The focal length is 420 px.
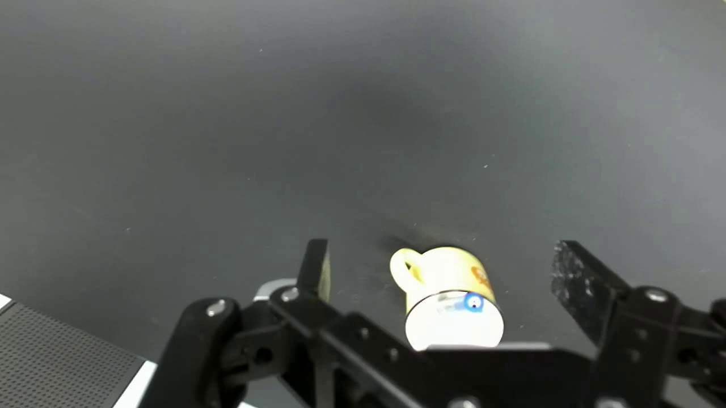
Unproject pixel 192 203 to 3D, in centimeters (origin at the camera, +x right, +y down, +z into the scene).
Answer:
(-19.2, -0.3, 46.5)

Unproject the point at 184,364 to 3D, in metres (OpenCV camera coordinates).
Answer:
(-0.038, 0.034, 0.088)

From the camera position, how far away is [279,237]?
1.561 ft

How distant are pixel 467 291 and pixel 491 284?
91 mm

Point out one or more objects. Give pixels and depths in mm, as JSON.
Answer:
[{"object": "mug", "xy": [446, 268], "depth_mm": 436}]

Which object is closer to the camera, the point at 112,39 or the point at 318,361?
the point at 318,361

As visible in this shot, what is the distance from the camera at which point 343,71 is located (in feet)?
1.265

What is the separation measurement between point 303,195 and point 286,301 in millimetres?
343

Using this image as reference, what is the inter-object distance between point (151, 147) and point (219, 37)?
14.2 cm

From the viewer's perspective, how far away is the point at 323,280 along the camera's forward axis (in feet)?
0.444

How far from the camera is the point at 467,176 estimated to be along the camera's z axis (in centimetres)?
42.4

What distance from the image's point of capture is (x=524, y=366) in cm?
9.0

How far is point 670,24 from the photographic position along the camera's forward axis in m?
0.345

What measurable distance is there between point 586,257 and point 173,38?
0.391 meters

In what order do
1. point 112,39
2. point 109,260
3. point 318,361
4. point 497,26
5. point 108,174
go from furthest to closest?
point 109,260
point 108,174
point 112,39
point 497,26
point 318,361

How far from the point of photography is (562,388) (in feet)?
0.275

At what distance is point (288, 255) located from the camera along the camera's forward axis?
48.7 cm

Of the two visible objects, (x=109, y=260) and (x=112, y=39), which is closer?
(x=112, y=39)
